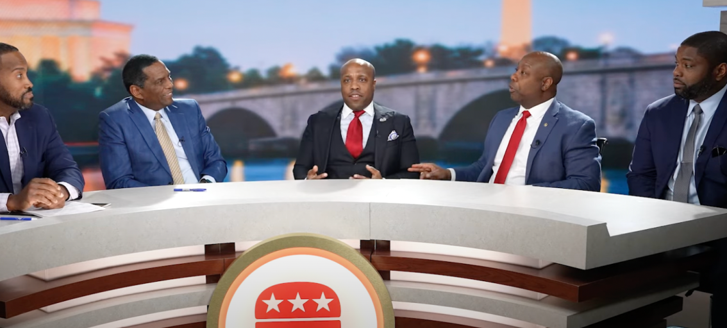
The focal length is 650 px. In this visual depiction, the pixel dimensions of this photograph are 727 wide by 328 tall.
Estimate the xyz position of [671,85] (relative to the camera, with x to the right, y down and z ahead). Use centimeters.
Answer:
(311, -79, 663)

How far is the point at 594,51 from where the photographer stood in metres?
6.63

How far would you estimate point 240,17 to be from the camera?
21.5ft

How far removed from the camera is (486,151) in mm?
3625

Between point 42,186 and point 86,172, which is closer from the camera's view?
point 42,186

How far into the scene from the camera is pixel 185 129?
373 centimetres

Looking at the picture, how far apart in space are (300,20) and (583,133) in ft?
13.2

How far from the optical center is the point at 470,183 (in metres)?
2.65

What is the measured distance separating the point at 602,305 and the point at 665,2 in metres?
5.46

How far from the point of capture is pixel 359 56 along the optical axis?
6707mm

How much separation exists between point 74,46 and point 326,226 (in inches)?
205

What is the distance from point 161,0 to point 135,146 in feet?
10.9

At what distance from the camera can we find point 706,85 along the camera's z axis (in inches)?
117

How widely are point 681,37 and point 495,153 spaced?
4.01 meters

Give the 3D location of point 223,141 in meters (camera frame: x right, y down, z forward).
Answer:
(-1.44, -0.23, 6.70)

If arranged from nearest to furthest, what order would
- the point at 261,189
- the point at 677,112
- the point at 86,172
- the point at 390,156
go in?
the point at 261,189, the point at 677,112, the point at 390,156, the point at 86,172

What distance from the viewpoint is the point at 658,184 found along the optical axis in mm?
3058

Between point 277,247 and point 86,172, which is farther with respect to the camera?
point 86,172

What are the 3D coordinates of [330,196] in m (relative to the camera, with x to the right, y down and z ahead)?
(-0.11, 0.11, 2.20)

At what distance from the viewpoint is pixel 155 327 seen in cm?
197

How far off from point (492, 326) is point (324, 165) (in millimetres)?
1907

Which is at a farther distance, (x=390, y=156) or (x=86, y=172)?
(x=86, y=172)

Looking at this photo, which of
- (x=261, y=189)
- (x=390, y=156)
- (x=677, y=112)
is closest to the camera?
(x=261, y=189)
